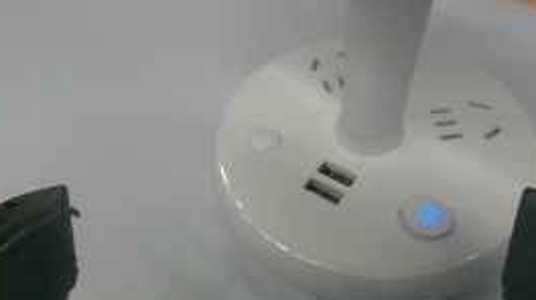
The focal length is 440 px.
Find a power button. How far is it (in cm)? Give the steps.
Pixel: (427, 213)
Edges: (400, 215), (453, 215)
Size in the image = 453 − 400 = 53 px
Real size ≈ 1.6 cm
Depth = focal length × real size / size in the image = 440 × 1.6 / 53 = 13.3 cm
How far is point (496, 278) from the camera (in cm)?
15.5
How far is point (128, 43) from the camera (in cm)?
26.0
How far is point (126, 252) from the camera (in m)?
0.179
